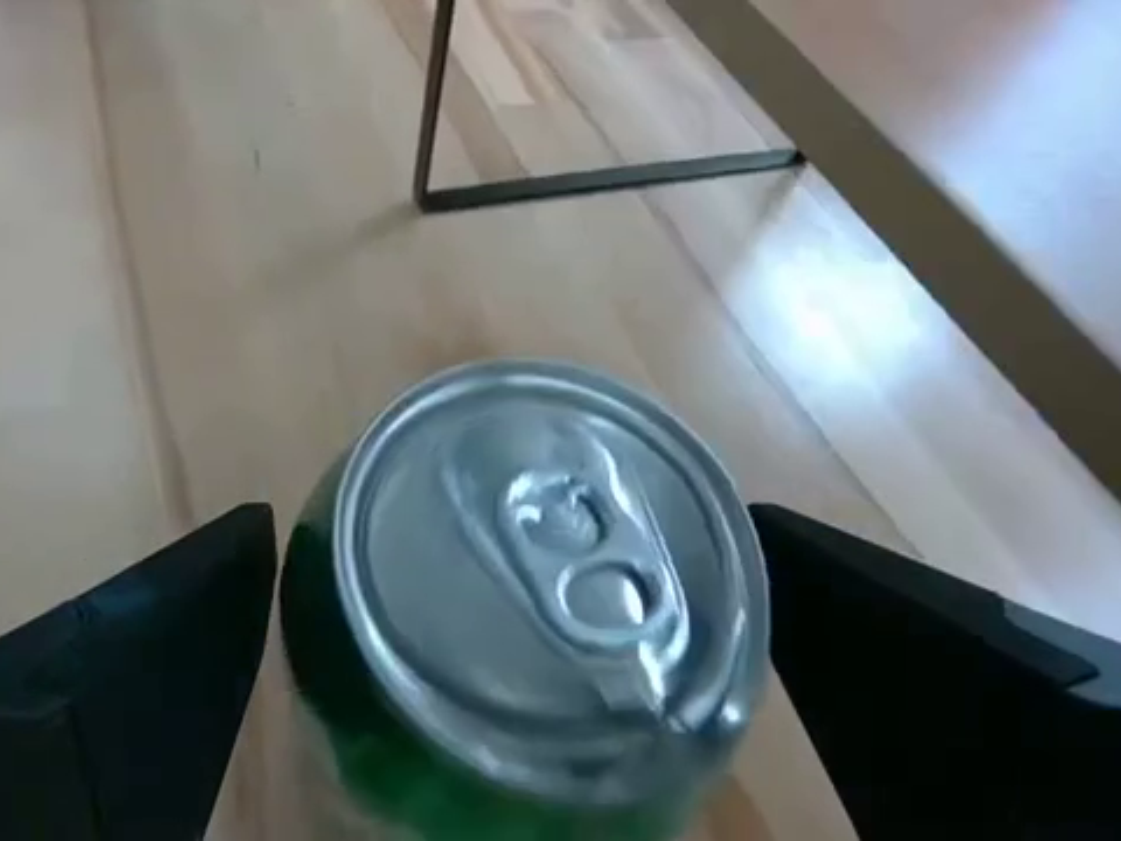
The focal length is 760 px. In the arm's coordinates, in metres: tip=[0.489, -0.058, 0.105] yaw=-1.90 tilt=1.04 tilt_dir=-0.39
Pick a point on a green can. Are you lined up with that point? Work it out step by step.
Green can: at (517, 582)
Going straight down, the gripper lands at: (528, 542)
Error right in the picture ≈ -0.005 m
Error up in the picture ≈ -0.016 m
Picture right, in the arm's axes = (cos(yaw), sin(yaw)) = (cos(-1.90), sin(-1.90)) = (-0.323, -0.946)
Picture up, in the arm's axes = (-sin(yaw), cos(yaw)) = (0.946, -0.323)
Move = error right × picture right + error up × picture up = -0.005 × (-0.323, -0.946) + (-0.016) × (0.946, -0.323) = (-0.014, 0.010) m
New position = tip + move = (0.489, -0.058) + (-0.014, 0.010) = (0.475, -0.048) m
Length of the move = √((-0.014)² + 0.010²) = 0.017 m
Lined up (within 0.02 m)? 0.017 < 0.02, so yes
